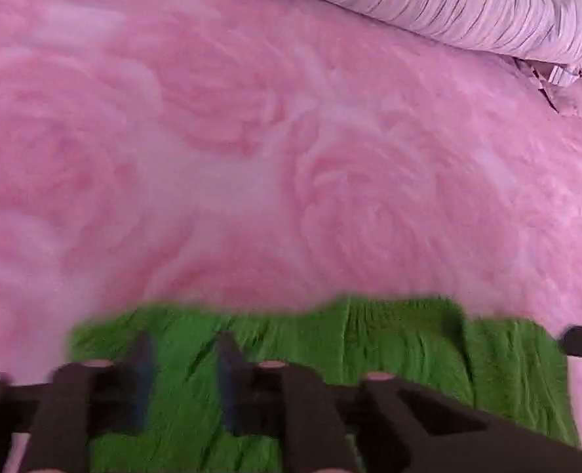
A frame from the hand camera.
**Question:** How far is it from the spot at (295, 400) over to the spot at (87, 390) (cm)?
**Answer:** 4.0 cm

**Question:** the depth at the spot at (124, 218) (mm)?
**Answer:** 178 mm

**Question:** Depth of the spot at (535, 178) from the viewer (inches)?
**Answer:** 13.7 in

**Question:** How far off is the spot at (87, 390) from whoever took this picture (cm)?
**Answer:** 8.6 cm

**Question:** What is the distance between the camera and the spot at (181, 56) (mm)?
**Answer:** 228 mm

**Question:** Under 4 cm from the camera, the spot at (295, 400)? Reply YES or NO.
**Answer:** NO

